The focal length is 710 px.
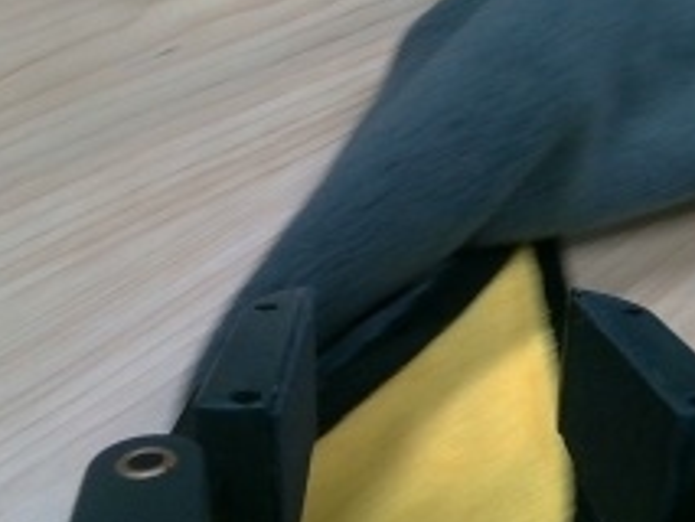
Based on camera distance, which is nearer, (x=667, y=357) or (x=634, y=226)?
(x=667, y=357)

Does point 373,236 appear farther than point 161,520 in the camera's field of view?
Yes

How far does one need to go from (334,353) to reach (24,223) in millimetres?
85

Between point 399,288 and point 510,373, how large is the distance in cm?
3.2

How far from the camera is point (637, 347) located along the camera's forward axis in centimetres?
8.1

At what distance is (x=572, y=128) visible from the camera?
159mm

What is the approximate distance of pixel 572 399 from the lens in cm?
9.5

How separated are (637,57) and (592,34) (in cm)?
1.6

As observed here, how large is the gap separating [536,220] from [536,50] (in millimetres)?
40

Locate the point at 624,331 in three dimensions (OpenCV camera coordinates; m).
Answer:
(0.034, 0.009, 0.086)

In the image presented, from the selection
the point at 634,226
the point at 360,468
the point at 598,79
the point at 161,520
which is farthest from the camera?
the point at 634,226

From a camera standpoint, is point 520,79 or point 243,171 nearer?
point 520,79

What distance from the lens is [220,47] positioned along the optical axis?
227 millimetres

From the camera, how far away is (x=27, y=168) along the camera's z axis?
0.621 ft

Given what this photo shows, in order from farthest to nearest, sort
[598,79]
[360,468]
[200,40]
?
[200,40]
[598,79]
[360,468]

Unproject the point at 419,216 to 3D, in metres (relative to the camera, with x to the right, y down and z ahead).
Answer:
(0.016, -0.009, 0.154)

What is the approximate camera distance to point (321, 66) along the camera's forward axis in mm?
223

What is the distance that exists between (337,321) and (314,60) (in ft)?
0.335

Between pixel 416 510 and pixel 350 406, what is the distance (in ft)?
0.081

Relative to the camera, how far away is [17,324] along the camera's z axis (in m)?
0.159

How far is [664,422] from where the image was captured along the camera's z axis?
0.071 metres

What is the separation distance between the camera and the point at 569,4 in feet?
0.517

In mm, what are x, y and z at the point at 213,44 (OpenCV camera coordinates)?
(-41, -67, 227)
